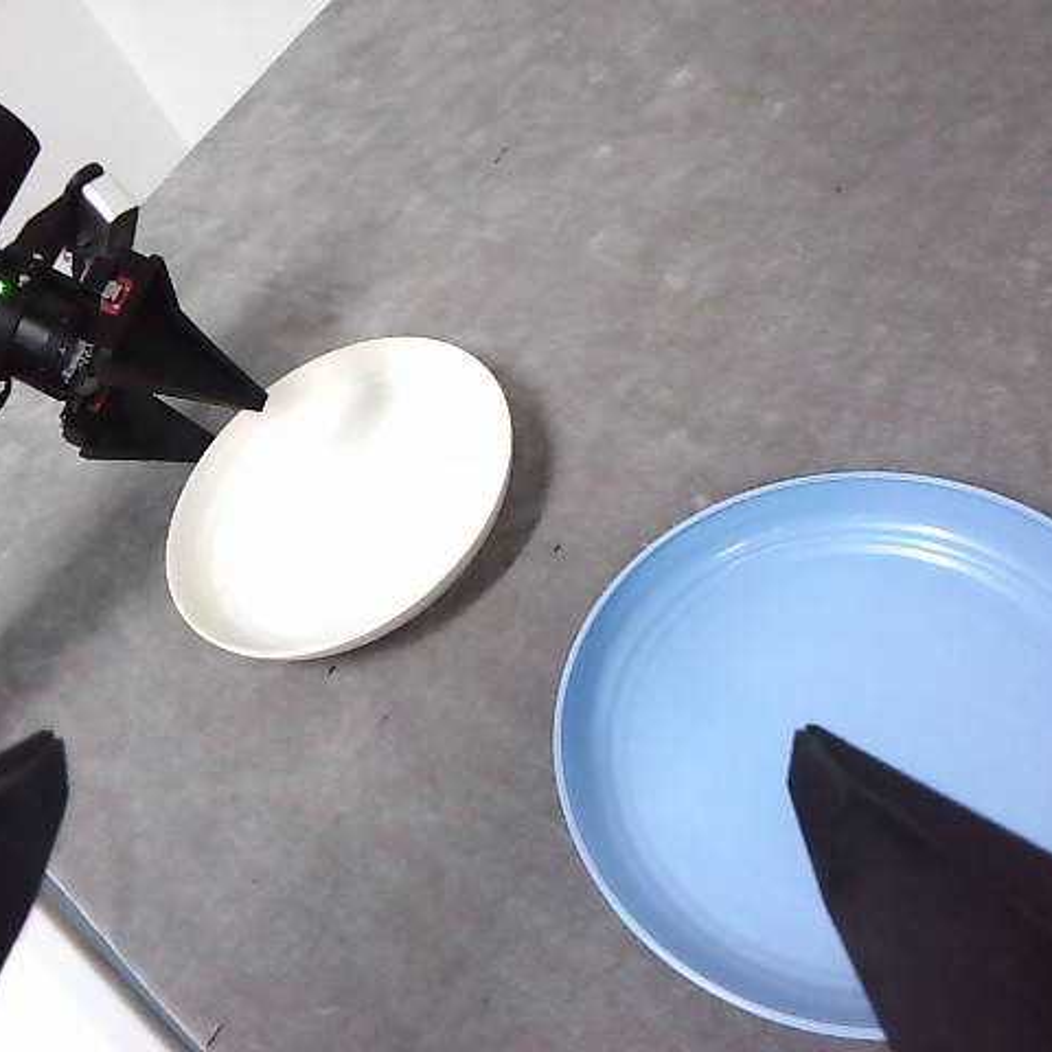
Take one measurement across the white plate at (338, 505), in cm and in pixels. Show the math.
Actual size ≈ 19.2 cm
Edge pixels: (193, 626), (491, 377)
Size in pixels = √((491 - 193)² + (626 - 377)²) = 388 px
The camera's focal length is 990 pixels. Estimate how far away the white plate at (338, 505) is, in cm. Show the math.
Distance from the camera = focal length × actual size / size in pixels = 990 × 19.2 / 388 = 49.0 cm
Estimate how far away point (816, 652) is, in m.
0.366
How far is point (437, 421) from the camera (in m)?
0.513
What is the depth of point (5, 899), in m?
0.108
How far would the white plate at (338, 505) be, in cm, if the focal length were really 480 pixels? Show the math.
Distance from the camera = focal length × actual size / size in pixels = 480 × 19.2 / 388 = 23.8 cm
